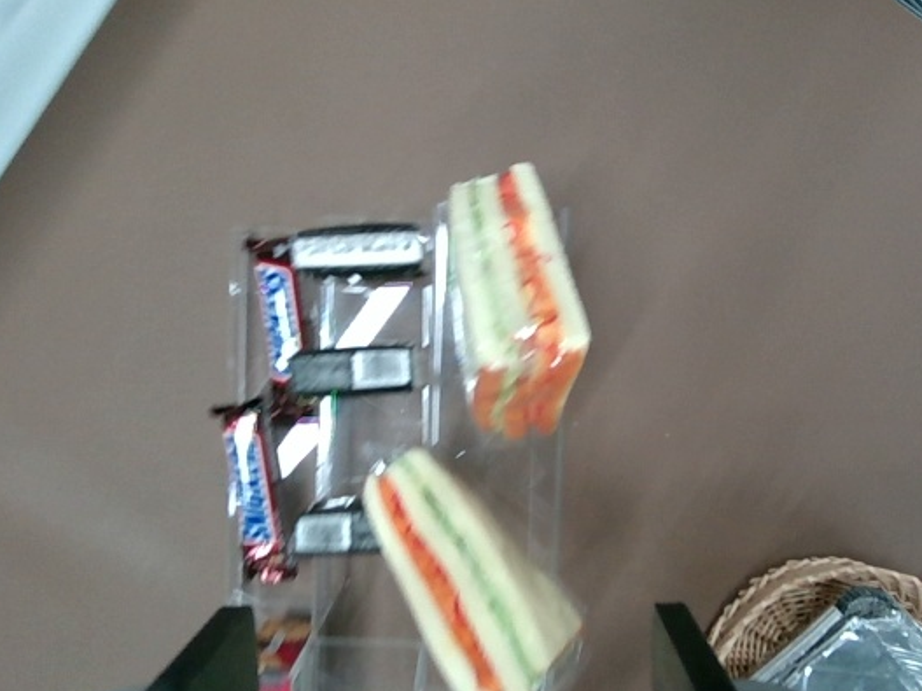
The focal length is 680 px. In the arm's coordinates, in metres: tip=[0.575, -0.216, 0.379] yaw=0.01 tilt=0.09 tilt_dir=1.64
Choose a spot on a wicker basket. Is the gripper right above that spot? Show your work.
Wicker basket: at (777, 604)
Where the gripper would land: (497, 427)
Error right in the picture ≈ 0.216 m
Error up in the picture ≈ -0.138 m
Picture right, in the arm's axes = (cos(yaw), sin(yaw)) = (cos(0.01), sin(0.01)) = (1.000, 0.010)
Picture up, in the arm's axes = (-sin(yaw), cos(yaw)) = (-0.010, 1.000)
Move = error right × picture right + error up × picture up = 0.216 × (1.000, 0.010) + (-0.138) × (-0.010, 1.000) = (0.217, -0.136) m
Target = tip + move = (0.575, -0.216) + (0.217, -0.136) = (0.792, -0.352) m
Distance to move = √(0.217² + (-0.136)²) = 0.256 m
Lined up (within 0.02 m)? 0.256 ≥ 0.02, so no
